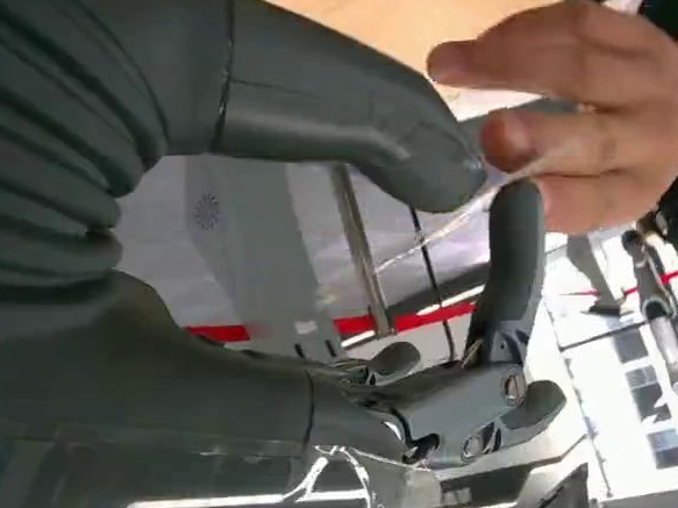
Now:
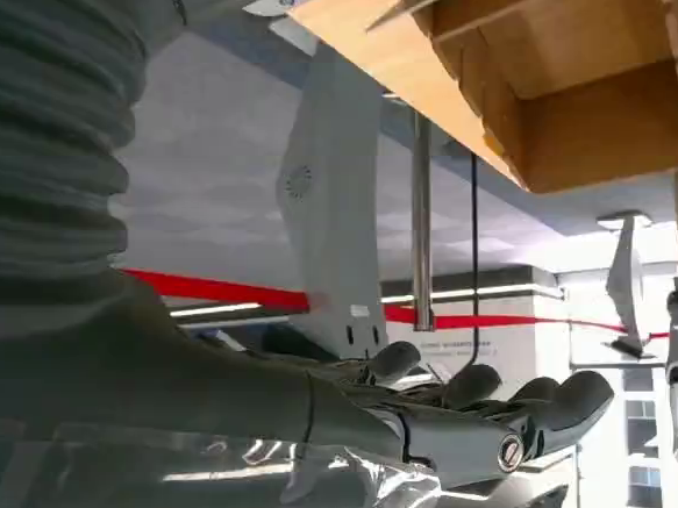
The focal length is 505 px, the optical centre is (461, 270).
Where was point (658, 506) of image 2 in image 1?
out of view
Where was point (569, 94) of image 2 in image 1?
out of view
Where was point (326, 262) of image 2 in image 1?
[255, 284]
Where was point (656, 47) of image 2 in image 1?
out of view
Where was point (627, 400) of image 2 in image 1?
[627, 372]
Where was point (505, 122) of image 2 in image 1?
out of view
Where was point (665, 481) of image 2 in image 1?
out of view
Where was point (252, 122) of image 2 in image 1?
[160, 180]
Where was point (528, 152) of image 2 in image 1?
out of view
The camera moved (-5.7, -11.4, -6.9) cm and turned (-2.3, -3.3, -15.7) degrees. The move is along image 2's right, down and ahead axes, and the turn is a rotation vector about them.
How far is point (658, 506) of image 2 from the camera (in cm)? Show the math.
Match in image 1: out of view, so can't triangulate
Depth ≈ 545.8 cm
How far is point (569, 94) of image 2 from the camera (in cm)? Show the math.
Match in image 1: out of view, so can't triangulate
Depth ≈ 29.4 cm
